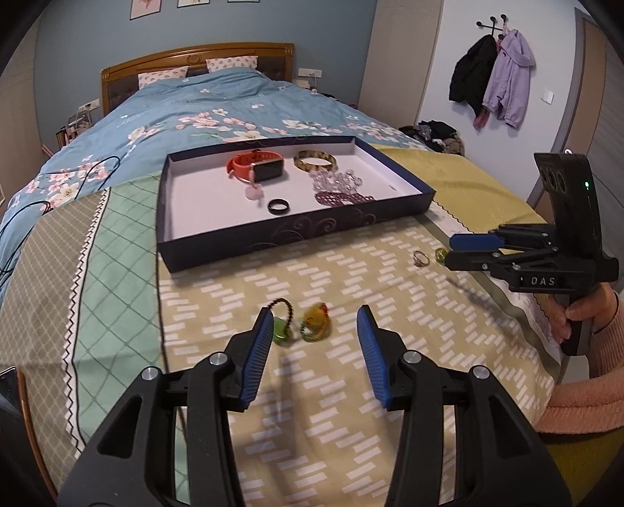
(1) From this vantage point, how far off is the spot at pixel [468, 138]? (Unit: cm) Just the number.
Solution: 137.9
(2) What's the z-distance of the spot at pixel [377, 279] from the camera? (Unit: cm) Just the number.
Solution: 19.4
(3) So how far away from us is the spot at pixel [433, 74] in this picture? (Unit: cm) Just the number.
Solution: 141.2
(4) Judge whether the spot at pixel [409, 97] lies more than 100 cm away from the camera. True or false?
Solution: True.
(5) Can you tell how far the spot at pixel [453, 362] is from the camera? (Unit: cm) Just the number.
Solution: 14.2
(6) Distance of the spot at pixel [499, 297] from camera < 10 cm? True or false?
Solution: False.
(7) How far away does the spot at pixel [446, 415] sit from the point where this was shot? (Unit: cm) Just the number.
Solution: 11.2
(8) Distance, the spot at pixel [409, 97] to the spot at pixel [377, 279]? (Unit: cm) Just the number.
Solution: 224.1
